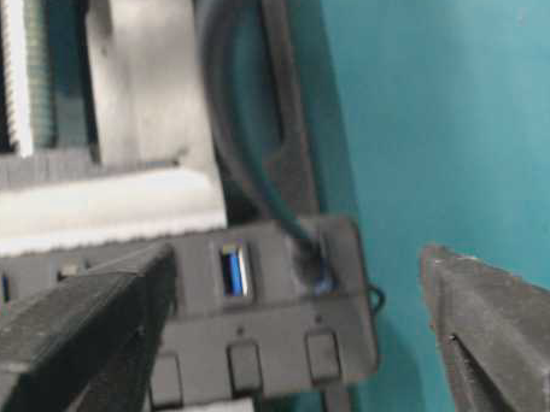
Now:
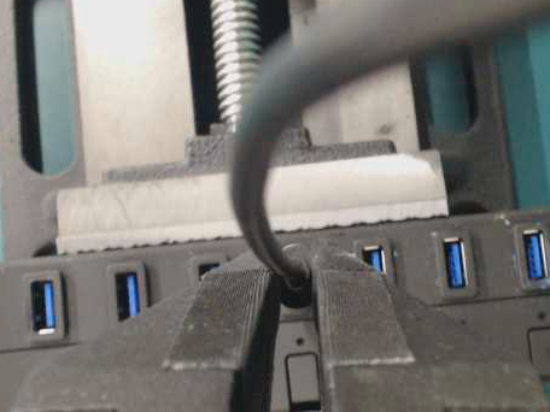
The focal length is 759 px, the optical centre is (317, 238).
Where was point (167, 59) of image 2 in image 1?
out of view
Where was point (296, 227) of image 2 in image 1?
[74, 243]
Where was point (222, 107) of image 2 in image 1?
[11, 132]
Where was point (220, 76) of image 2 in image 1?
[8, 102]
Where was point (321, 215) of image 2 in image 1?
[100, 231]
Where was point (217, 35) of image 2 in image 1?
[7, 63]
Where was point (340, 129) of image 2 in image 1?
[138, 151]
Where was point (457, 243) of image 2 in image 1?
[235, 254]
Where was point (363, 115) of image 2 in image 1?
[160, 138]
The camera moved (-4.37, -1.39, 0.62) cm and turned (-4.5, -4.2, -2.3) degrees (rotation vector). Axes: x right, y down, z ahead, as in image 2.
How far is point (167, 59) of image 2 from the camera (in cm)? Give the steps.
Match in image 1: out of view, so can't triangulate
Depth ≈ 23.0 cm
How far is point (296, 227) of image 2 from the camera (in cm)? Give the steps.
Match in image 1: (74, 243)
Lens distortion: small
With the camera's turn undone = (74, 243) rotated by (4.5, 4.2, 2.3) degrees = (135, 175)
Parallax in x = 135 - 296 = -161 px
Pixels from centre = 135 - 317 = -182 px
Depth = (focal length × move right - pixels from centre × move ahead) / parallax = (759 × (-4.37) - (-182) × 0.62) / (-161) = (-3316.83 - (-112.84)) / (-161) = -3203.99 / (-161) = 19.9 cm
